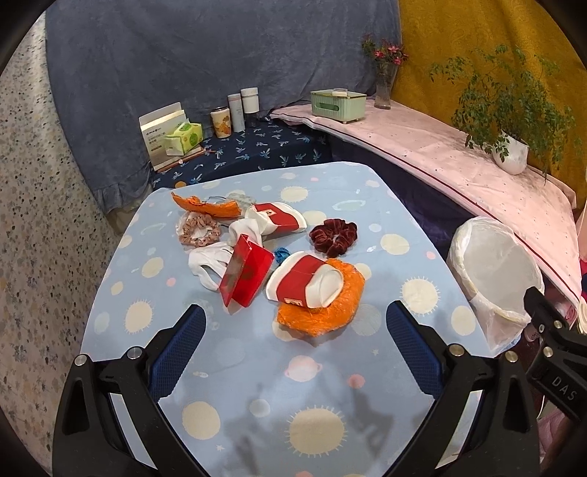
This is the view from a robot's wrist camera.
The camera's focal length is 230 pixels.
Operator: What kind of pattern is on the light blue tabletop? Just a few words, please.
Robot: Pale dots and sunburst shapes
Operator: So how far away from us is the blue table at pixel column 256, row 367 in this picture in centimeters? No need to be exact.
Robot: 24 centimetres
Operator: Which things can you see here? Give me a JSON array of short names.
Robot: ["light blue patterned table", "dark red scrunchie", "beige and brown scrunchie", "red and white rolled items", "orange crumpled item", "white crumpled item", "white bin with liner", "potted plant", "vase of flowers", "green and white box", "cylindrical containers", "pink cloth", "dark gray curtain", "mustard curtain", "black gripper"]
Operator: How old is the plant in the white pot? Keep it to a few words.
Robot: Can't tell from a photo
